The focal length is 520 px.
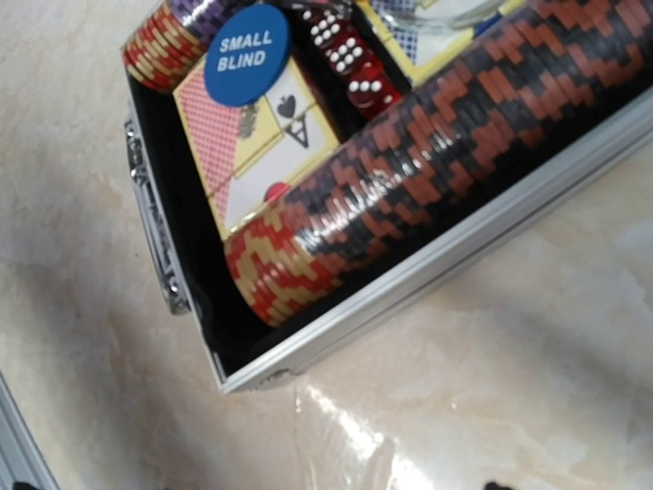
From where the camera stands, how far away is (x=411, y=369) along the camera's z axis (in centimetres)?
18.3

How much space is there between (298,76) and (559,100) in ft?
0.346

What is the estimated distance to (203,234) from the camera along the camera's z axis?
0.704ft

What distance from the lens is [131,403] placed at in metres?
0.271

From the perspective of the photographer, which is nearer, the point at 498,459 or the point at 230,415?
the point at 498,459

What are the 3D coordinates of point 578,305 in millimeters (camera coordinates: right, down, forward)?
(81, 19, 153)

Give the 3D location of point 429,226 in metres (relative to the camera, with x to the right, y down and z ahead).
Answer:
(0.033, -0.006, 0.158)

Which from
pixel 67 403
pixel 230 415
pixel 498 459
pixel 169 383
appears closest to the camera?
pixel 498 459

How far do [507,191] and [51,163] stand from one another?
35.1 cm

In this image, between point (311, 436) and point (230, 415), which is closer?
point (311, 436)

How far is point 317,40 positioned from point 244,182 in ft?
0.214

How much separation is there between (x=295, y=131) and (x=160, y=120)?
84mm

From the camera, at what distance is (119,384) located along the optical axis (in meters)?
0.279

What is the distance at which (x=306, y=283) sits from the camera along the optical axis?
0.560 feet

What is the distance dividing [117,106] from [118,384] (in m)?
0.177

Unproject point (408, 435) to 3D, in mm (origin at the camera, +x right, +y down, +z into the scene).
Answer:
(31, 68, 179)

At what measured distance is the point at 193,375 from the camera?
0.245 metres

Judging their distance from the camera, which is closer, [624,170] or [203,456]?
[624,170]

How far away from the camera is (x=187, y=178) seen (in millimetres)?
228

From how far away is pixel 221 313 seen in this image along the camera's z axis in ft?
0.649

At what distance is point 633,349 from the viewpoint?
14.2 centimetres

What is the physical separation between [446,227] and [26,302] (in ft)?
1.107

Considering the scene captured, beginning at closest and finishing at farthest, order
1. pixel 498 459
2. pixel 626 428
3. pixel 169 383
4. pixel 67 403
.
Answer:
pixel 626 428 → pixel 498 459 → pixel 169 383 → pixel 67 403
